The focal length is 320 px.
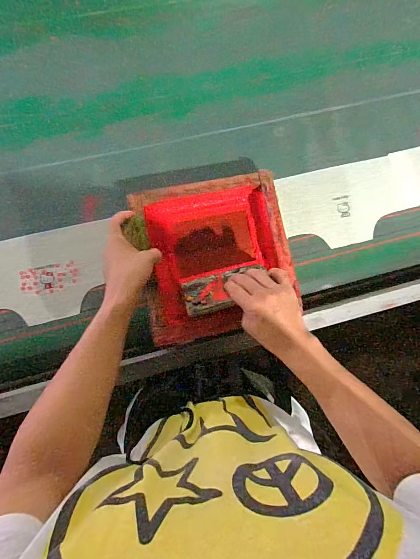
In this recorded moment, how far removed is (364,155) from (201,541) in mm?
697

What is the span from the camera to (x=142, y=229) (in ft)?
1.688

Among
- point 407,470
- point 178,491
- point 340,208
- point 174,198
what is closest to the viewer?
point 178,491

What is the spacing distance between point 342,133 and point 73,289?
0.584 meters

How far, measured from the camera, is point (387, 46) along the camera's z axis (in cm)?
58.6

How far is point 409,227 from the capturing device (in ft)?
2.004

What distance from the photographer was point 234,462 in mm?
336

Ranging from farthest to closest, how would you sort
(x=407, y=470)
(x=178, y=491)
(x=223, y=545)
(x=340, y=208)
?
(x=340, y=208), (x=407, y=470), (x=178, y=491), (x=223, y=545)

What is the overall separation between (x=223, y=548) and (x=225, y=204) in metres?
0.468

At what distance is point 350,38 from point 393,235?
388mm

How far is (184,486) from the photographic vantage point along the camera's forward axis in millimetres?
298

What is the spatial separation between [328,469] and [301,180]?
476mm

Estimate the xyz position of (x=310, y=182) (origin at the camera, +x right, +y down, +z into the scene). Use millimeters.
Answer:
(194, -192, 601)

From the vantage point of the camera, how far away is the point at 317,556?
0.220m

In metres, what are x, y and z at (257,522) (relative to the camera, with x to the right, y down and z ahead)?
(0.037, 0.184, 0.253)

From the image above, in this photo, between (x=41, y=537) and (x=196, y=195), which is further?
(x=196, y=195)

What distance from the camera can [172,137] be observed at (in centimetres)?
60.1

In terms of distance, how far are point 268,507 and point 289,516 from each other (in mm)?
19

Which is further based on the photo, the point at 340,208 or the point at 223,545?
the point at 340,208

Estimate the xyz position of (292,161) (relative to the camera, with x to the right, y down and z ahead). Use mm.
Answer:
(162, -234, 606)

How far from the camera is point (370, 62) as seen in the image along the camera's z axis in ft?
1.944

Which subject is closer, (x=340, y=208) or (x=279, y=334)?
(x=279, y=334)

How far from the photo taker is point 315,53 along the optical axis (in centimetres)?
59.2
